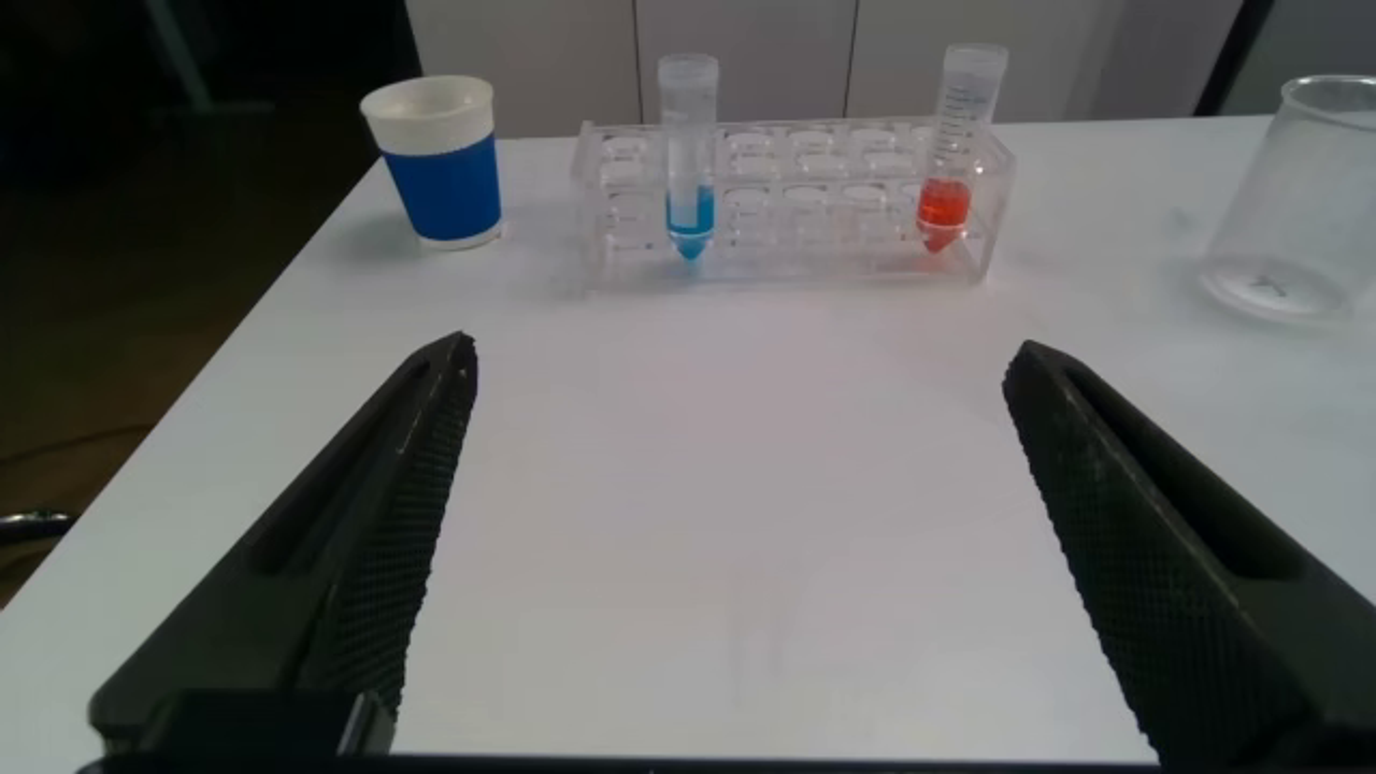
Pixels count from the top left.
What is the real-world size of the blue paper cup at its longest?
Approximately 10.8 centimetres

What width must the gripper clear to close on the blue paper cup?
Approximately 6.2 centimetres

